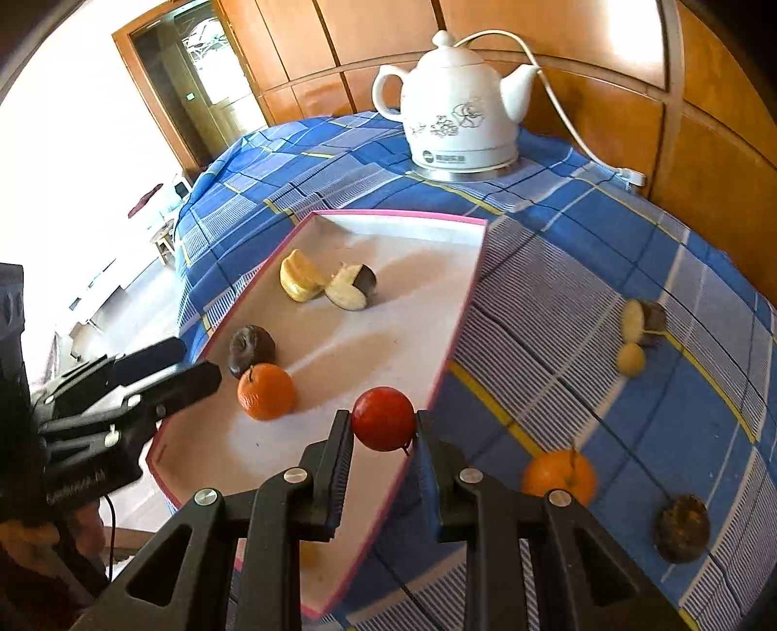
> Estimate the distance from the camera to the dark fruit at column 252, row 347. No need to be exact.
Around 21 cm.
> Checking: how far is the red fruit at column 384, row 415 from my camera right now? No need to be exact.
Around 11 cm.
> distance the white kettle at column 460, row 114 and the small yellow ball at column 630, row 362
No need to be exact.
Around 29 cm.
